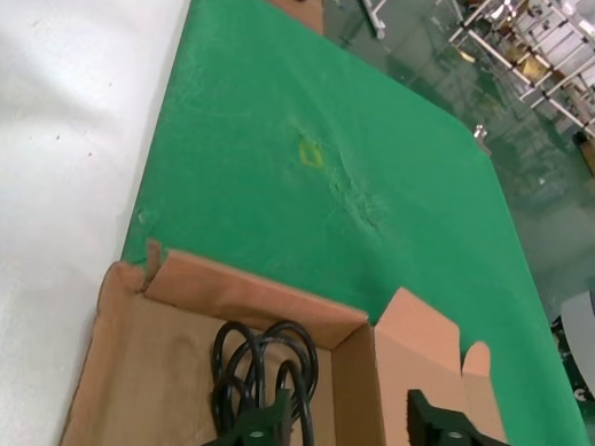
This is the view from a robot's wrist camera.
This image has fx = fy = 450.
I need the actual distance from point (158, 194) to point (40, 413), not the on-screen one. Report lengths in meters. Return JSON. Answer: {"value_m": 0.188}
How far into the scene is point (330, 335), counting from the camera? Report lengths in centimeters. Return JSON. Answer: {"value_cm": 37.9}
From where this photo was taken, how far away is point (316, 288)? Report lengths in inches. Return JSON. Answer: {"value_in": 16.7}
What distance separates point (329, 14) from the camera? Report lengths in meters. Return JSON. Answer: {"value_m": 2.978}
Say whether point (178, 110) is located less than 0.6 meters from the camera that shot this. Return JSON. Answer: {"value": true}
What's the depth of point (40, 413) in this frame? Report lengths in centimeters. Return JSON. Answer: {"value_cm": 26.4}
